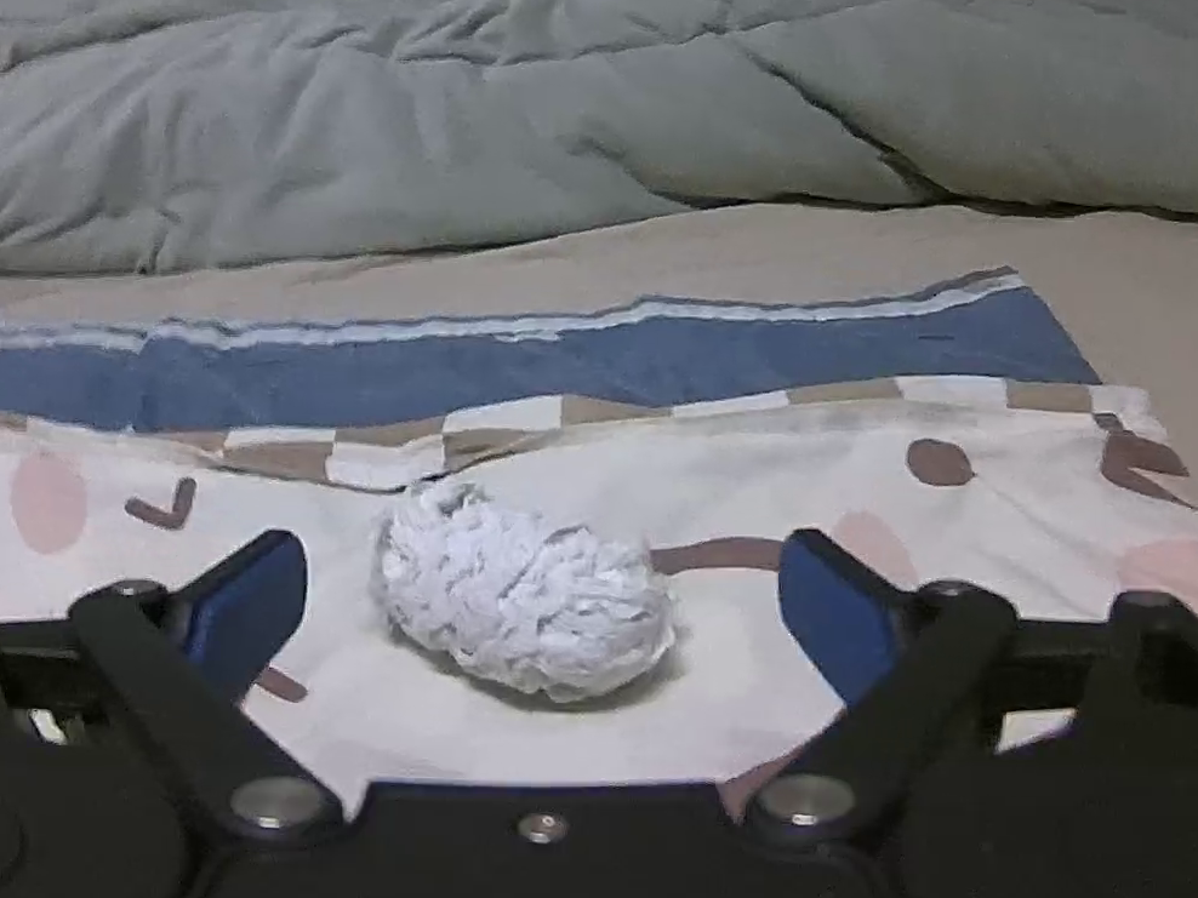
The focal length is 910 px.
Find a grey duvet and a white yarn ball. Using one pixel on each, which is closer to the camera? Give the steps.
Grey duvet: at (534, 16), depth ~ 49.3 cm
White yarn ball: at (534, 607), depth ~ 21.1 cm
Depths: 21.1 < 49.3
Closer to the camera: white yarn ball
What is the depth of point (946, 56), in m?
0.488
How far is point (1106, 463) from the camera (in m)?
0.264
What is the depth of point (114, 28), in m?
0.529
